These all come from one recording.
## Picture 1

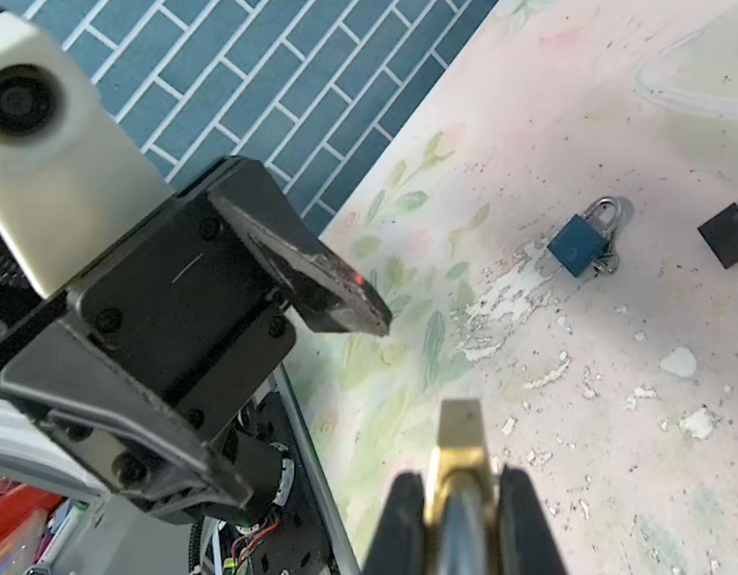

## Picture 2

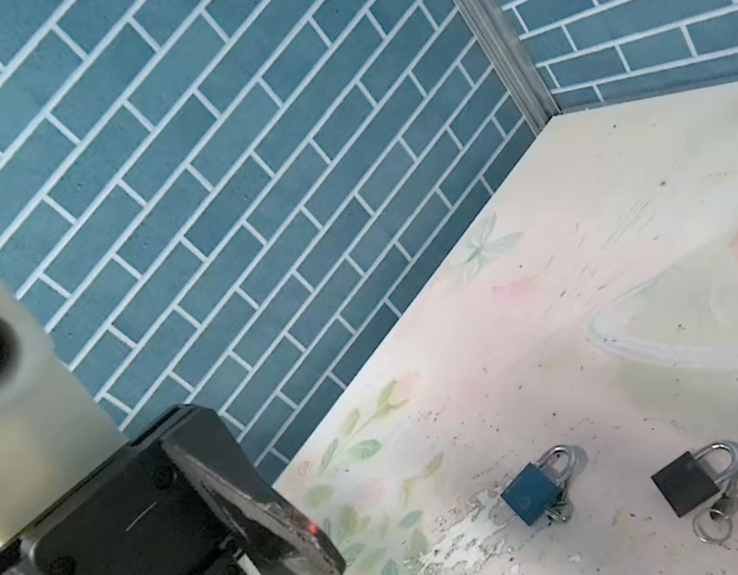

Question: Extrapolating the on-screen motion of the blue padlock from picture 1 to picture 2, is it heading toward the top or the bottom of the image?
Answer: The bottom.

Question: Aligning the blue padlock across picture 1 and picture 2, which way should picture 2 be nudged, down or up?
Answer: Up.

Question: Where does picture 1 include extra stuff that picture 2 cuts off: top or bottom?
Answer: Bottom.

